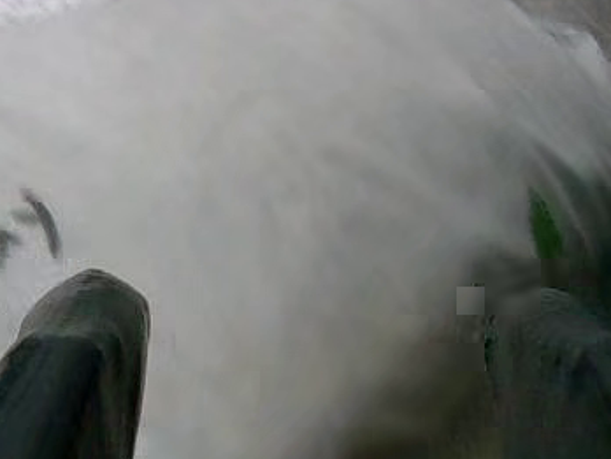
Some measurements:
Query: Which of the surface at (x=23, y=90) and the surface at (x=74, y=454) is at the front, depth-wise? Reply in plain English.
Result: Comparing the surface at (x=23, y=90) with the surface at (x=74, y=454), the nearer to the camera is the surface at (x=74, y=454).
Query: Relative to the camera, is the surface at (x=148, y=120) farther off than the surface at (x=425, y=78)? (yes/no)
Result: no
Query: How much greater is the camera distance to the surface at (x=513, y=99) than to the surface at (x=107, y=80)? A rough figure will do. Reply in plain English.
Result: The depth gap between the surface at (x=107, y=80) and the farther surface at (x=513, y=99) is 4 in.
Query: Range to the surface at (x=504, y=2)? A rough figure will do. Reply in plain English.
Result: The z-distance from the camera to the surface at (x=504, y=2) is 22 in.
